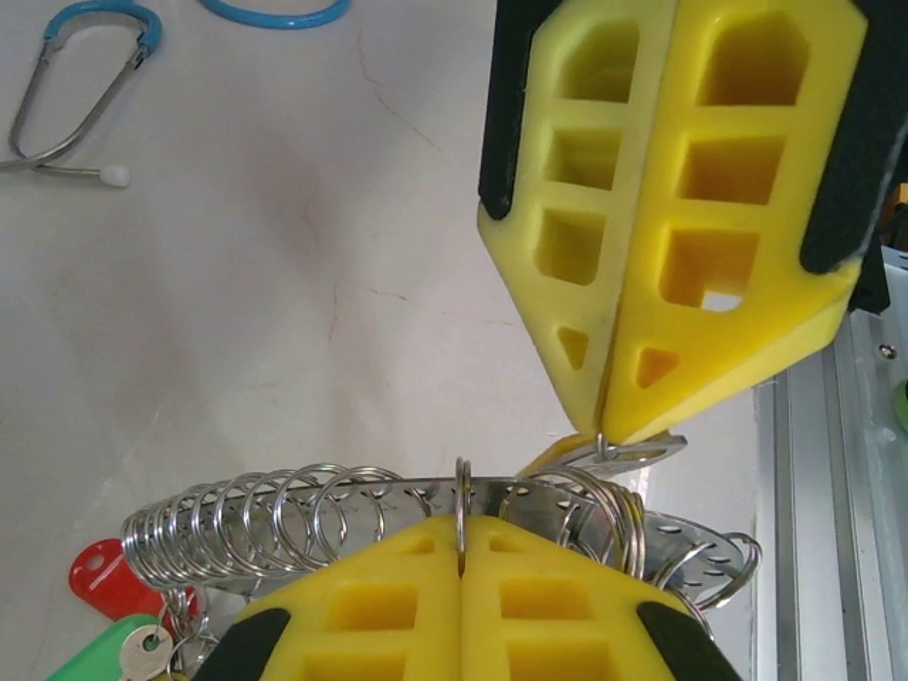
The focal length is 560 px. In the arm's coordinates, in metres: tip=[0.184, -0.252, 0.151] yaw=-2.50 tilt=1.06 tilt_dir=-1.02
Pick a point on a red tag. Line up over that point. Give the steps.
Red tag: at (102, 580)
Going straight down, the gripper lands at: (410, 644)
Error right in the picture ≈ -0.110 m
Error up in the picture ≈ 0.016 m
Picture right, in the arm's axes = (cos(yaw), sin(yaw)) = (cos(-2.50), sin(-2.50)) = (-0.801, -0.598)
Picture up, in the arm's axes = (-sin(yaw), cos(yaw)) = (0.598, -0.801)
Move = error right * picture right + error up * picture up = -0.110 * (-0.801, -0.598) + 0.016 * (0.598, -0.801) = (0.098, 0.053) m
Goal = tip + move = (0.184, -0.252) + (0.098, 0.053) = (0.282, -0.199) m
Length of the move = sqrt(0.098^2 + 0.053^2) = 0.111 m
Lined up before the move (within 0.02 m)? 0.111 >= 0.02, so no
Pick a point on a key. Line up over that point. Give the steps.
Key: at (146, 651)
Going straight down, the gripper lands at: (410, 644)
Error right in the picture ≈ -0.088 m
Error up in the picture ≈ -0.006 m
Picture right, in the arm's axes = (cos(yaw), sin(yaw)) = (cos(-2.50), sin(-2.50)) = (-0.801, -0.598)
Picture up, in the arm's axes = (-sin(yaw), cos(yaw)) = (0.598, -0.801)
Move = error right * picture right + error up * picture up = -0.088 * (-0.801, -0.598) + (-0.006) * (0.598, -0.801) = (0.067, 0.057) m
Goal = tip + move = (0.184, -0.252) + (0.067, 0.057) = (0.251, -0.195) m
Length of the move = sqrt(0.067^2 + 0.057^2) = 0.088 m
Lined up before the move (within 0.02 m)? 0.088 >= 0.02, so no
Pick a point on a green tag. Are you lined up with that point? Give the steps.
Green tag: at (95, 660)
Going straight down, the gripper lands at: (410, 644)
Error right in the picture ≈ -0.102 m
Error up in the picture ≈ -0.008 m
Picture right, in the arm's axes = (cos(yaw), sin(yaw)) = (cos(-2.50), sin(-2.50)) = (-0.801, -0.598)
Picture up, in the arm's axes = (-sin(yaw), cos(yaw)) = (0.598, -0.801)
Move = error right * picture right + error up * picture up = -0.102 * (-0.801, -0.598) + (-0.008) * (0.598, -0.801) = (0.077, 0.067) m
Goal = tip + move = (0.184, -0.252) + (0.077, 0.067) = (0.261, -0.185) m
Length of the move = sqrt(0.077^2 + 0.067^2) = 0.102 m
Lined up (within 0.02 m)? 0.102 >= 0.02, so no
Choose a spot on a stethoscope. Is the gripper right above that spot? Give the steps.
Stethoscope: at (30, 162)
Going straight down, the gripper lands at: (410, 644)
Error right in the picture ≈ -0.213 m
Error up in the picture ≈ 0.221 m
Picture right, in the arm's axes = (cos(yaw), sin(yaw)) = (cos(-2.50), sin(-2.50)) = (-0.801, -0.598)
Picture up, in the arm's axes = (-sin(yaw), cos(yaw)) = (0.598, -0.801)
Move = error right * picture right + error up * picture up = -0.213 * (-0.801, -0.598) + 0.221 * (0.598, -0.801) = (0.303, -0.050) m
Goal = tip + move = (0.184, -0.252) + (0.303, -0.050) = (0.487, -0.302) m
Length of the move = sqrt(0.303^2 + (-0.050)^2) = 0.307 m
Lined up (within 0.02 m)? 0.307 >= 0.02, so no
